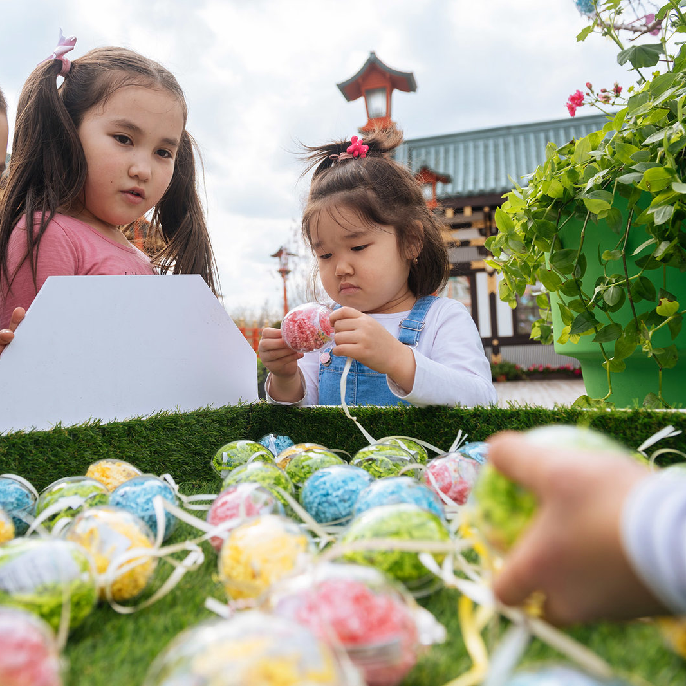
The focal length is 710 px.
the toddler girl in denim overalls at (378, 291) depth value (centimetres) ... 89.7
measured distance the girl with pigtails at (94, 178) to the toddler girl in denim overalls at (378, 291) (centimetres) ... 37.1
estimated depth of the girl with pigtails at (94, 178) (centimetres) ... 80.8
point (419, 564)-point (376, 196) closer to camera ... point (419, 564)
